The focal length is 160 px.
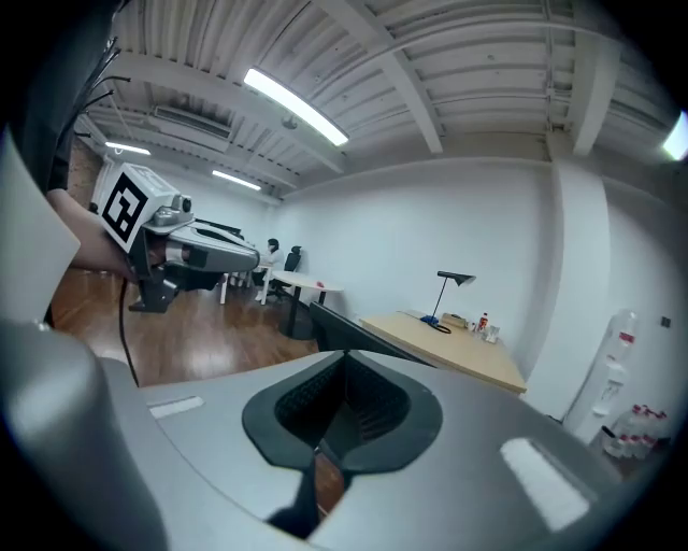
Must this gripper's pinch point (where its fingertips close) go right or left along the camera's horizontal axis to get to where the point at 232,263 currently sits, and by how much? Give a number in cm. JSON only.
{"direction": "left", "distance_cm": 11.0}

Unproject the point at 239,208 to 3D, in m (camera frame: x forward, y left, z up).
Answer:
(4.489, 3.480, 2.020)

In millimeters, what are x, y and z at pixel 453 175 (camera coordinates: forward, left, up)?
(1617, -1301, 1164)

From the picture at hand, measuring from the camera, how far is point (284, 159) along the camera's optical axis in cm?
327.9

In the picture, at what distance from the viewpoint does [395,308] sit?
202.0 cm

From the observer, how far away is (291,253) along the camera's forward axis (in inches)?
143.45

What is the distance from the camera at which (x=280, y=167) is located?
3.591 metres

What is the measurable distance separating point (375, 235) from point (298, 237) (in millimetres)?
2218

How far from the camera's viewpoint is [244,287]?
3.499m

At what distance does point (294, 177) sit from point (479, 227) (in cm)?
434.2

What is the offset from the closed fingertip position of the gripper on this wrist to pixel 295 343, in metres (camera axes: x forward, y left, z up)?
(1.802, 0.653, -0.876)

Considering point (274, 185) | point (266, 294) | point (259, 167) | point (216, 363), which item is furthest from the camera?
point (274, 185)

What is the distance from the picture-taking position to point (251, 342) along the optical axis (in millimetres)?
1606

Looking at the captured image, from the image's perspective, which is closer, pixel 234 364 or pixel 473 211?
pixel 234 364

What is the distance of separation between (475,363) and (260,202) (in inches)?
248.44

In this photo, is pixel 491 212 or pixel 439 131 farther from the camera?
pixel 439 131

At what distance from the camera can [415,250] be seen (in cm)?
191.2

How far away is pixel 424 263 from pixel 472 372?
4.623ft

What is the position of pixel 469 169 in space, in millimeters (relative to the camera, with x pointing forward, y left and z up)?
(1479, -1460, 1211)

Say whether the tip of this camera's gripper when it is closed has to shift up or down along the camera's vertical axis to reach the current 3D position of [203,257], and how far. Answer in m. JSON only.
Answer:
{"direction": "up", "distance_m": 0.066}

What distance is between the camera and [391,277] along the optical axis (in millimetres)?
2102

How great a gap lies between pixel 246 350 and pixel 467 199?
293.0 cm

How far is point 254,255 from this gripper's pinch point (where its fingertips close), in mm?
130

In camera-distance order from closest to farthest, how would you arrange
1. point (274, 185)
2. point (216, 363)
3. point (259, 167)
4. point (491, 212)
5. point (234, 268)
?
point (234, 268)
point (216, 363)
point (491, 212)
point (259, 167)
point (274, 185)

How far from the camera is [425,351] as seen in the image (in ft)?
2.509

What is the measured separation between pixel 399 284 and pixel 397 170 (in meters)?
1.697
